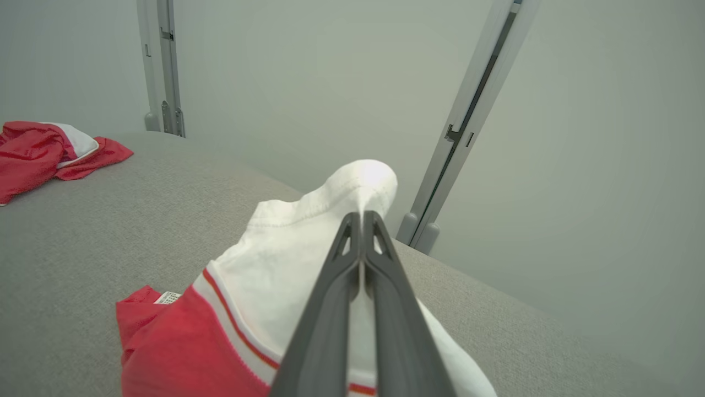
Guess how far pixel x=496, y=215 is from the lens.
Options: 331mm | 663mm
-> 663mm
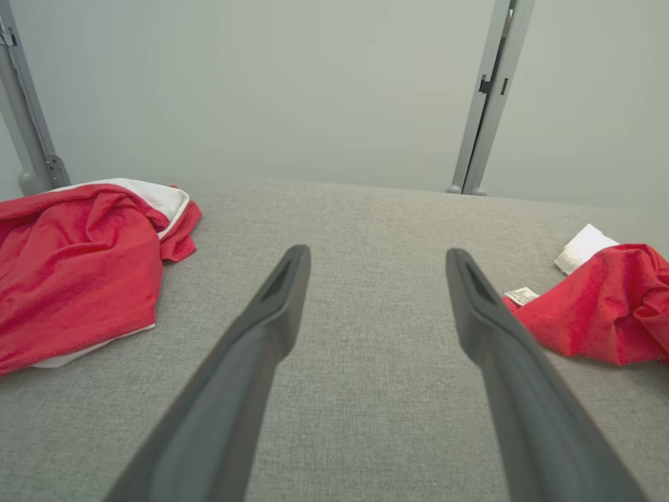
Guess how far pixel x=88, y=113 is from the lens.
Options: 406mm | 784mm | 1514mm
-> 784mm
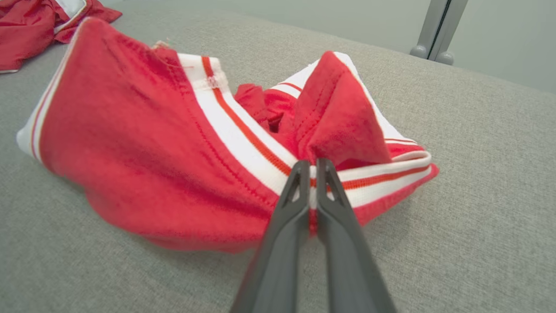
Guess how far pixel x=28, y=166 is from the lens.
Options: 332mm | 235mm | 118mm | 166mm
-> 235mm
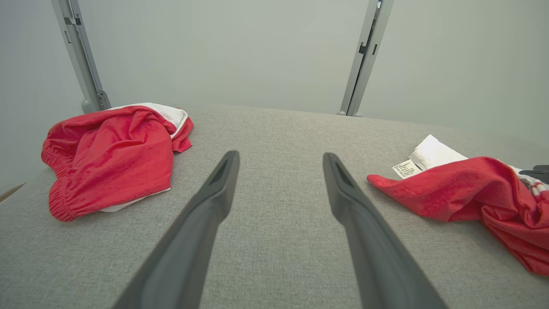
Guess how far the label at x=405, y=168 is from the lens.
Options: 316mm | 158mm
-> 316mm
